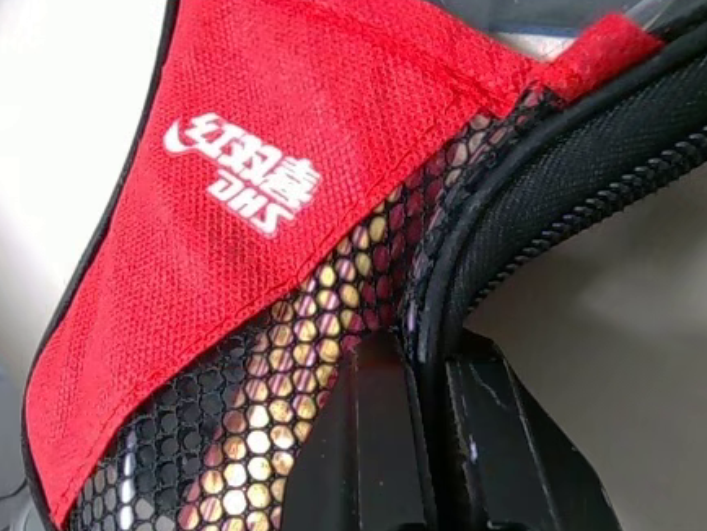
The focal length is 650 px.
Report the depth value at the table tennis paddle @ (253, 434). 10.0 cm
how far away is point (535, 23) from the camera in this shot 11.7 cm
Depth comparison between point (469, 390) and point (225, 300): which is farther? point (225, 300)
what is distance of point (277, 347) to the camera 10.5 cm
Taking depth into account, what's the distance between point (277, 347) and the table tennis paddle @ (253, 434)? 1.4 cm
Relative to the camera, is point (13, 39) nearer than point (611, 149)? no
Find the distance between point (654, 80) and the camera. 7.6 cm
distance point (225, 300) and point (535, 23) 7.4 cm
